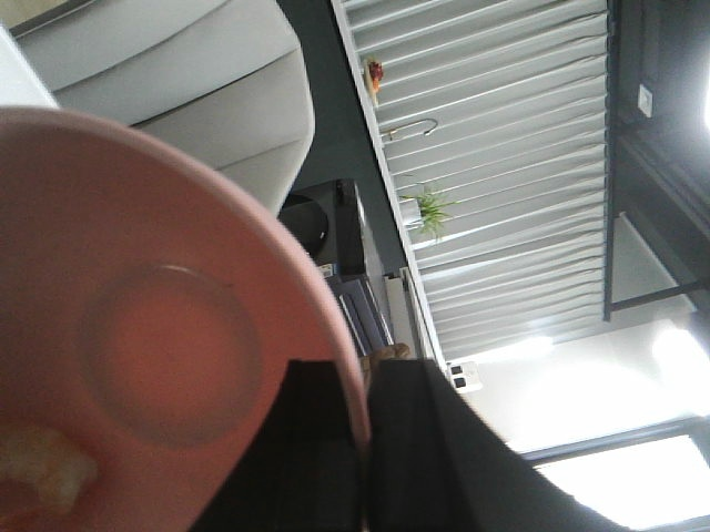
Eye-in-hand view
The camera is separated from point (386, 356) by one hundred seventy-one centimetres.
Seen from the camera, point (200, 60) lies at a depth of ninety-three centimetres.
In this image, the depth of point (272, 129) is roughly one hundred three centimetres.
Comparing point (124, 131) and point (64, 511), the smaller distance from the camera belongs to point (124, 131).
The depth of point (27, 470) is sixteen centimetres.
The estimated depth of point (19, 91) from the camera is forty-five centimetres.
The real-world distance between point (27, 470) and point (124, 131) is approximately eleven centimetres.
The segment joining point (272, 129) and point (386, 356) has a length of ninety-one centimetres.
